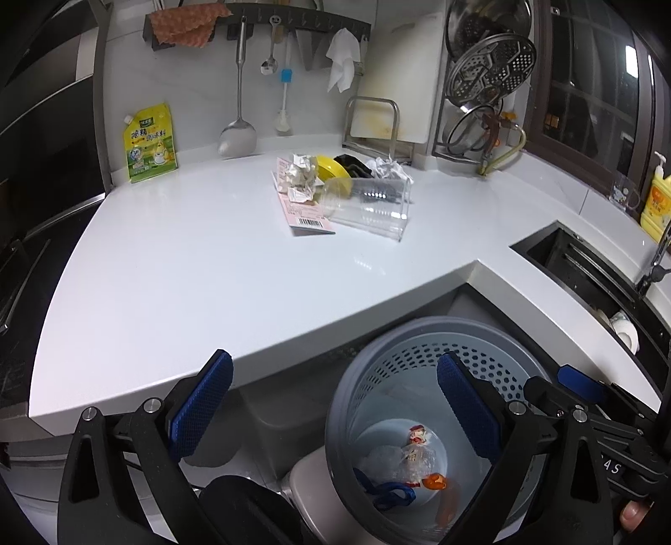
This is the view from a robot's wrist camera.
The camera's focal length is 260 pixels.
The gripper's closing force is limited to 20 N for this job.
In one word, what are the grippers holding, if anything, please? Nothing
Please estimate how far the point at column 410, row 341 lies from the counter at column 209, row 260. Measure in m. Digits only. 0.234
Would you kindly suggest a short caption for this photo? Robot grippers facing a kitchen counter
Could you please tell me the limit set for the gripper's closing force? 20 N
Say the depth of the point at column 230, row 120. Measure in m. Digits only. 0.515
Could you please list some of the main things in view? Countertop, basket-like bin, sink, ladle, yellow pouch, crumpled paper, clear plastic container
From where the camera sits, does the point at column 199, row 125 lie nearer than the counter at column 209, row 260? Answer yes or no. no
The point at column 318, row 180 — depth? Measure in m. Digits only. 0.316
